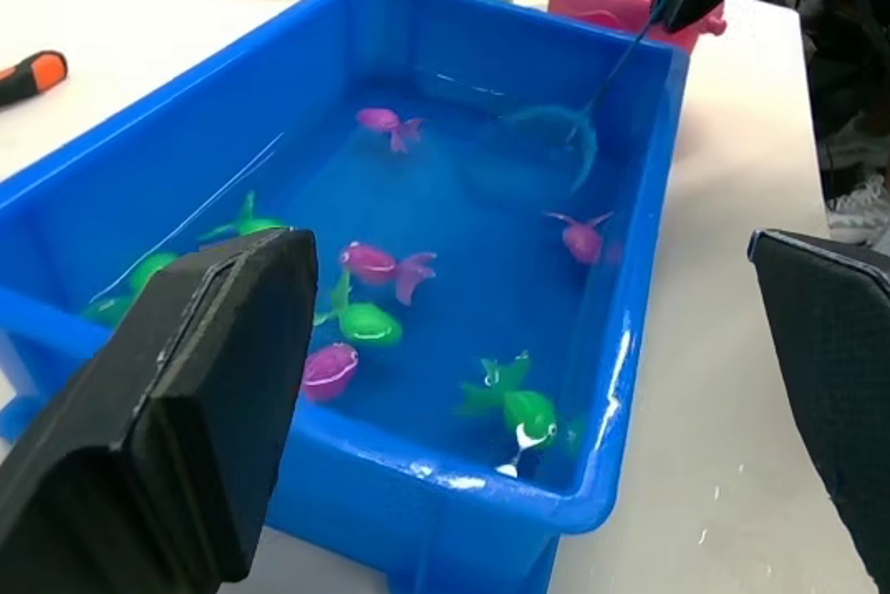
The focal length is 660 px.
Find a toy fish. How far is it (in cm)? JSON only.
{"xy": [367, 324], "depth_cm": 24.4}
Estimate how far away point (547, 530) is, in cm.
14.5
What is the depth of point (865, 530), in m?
0.072
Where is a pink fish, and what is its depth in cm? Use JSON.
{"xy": [375, 266], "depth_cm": 27.5}
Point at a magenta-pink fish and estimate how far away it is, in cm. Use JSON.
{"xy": [330, 369], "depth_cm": 22.9}
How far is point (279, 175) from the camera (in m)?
0.321
